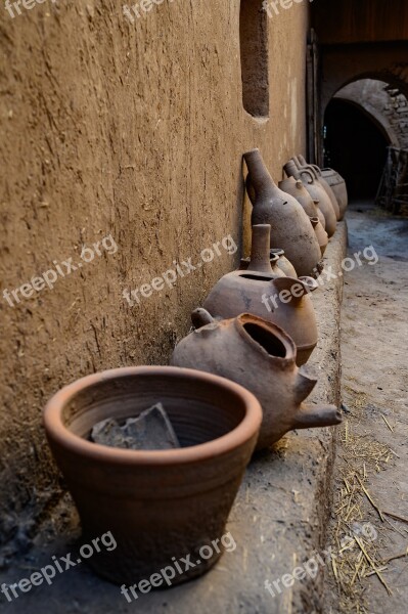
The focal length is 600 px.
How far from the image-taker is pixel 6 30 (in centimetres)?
129

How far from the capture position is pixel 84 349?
170cm

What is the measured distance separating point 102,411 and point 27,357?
0.22m

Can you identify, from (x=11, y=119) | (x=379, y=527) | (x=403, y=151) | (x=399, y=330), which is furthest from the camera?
(x=403, y=151)

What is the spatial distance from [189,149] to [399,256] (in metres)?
6.34

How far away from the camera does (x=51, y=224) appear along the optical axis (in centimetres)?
151

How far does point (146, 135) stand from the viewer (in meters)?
2.13

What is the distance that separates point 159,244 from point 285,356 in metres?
0.79

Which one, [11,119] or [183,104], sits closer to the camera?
[11,119]

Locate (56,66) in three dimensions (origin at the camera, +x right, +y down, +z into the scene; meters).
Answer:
(-0.36, -0.60, 1.49)

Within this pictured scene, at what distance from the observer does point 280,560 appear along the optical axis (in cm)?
138

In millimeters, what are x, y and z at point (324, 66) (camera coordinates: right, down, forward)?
(2062, -4116, 10328)

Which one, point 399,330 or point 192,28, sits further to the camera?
point 399,330

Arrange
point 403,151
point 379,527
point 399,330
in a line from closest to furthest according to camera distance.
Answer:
point 379,527 < point 399,330 < point 403,151

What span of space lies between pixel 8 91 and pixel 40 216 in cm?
29

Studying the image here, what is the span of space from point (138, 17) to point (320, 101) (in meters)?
8.96

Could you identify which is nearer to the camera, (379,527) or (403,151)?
(379,527)

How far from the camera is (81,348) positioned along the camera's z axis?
5.53 ft

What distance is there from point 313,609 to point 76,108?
4.53ft

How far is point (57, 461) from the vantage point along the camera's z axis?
1231 millimetres

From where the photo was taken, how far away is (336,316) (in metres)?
3.83

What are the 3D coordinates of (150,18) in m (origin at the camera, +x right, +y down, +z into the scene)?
(-0.19, -1.01, 2.12)

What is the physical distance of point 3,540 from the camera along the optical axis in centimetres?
137
